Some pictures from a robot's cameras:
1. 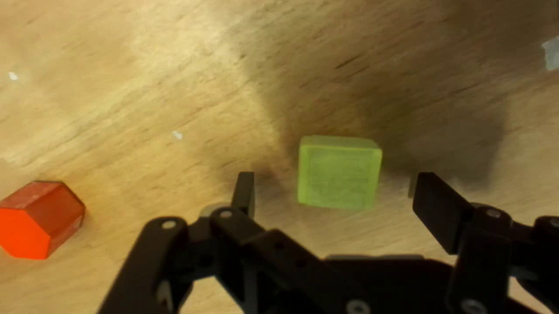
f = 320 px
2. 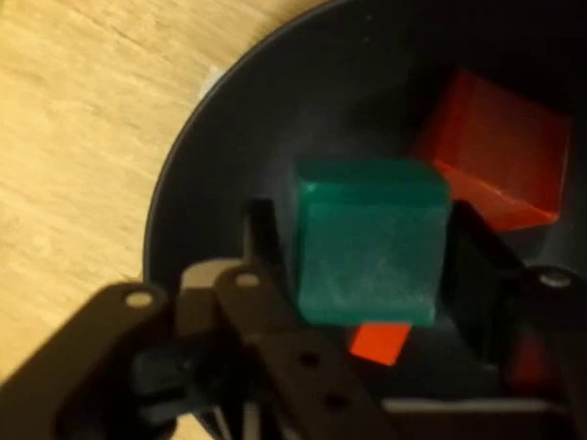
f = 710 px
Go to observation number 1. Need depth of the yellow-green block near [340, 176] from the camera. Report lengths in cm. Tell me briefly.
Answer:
Maybe 13.6 cm.
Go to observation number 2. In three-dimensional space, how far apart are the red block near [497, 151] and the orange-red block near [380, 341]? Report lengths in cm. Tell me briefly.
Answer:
7.4 cm
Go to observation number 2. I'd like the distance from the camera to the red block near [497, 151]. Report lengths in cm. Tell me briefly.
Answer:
Close to 21.6 cm.
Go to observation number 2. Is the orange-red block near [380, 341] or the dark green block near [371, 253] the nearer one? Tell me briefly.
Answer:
It's the dark green block.
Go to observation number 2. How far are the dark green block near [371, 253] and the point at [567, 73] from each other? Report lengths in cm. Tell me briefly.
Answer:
Around 10.3 cm.
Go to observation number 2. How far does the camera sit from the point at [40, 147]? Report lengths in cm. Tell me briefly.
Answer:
Looks like 26.0 cm.
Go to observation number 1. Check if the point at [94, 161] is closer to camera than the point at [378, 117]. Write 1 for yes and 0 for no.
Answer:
0
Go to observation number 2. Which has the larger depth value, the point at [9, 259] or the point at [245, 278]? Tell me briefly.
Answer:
That would be the point at [9, 259].
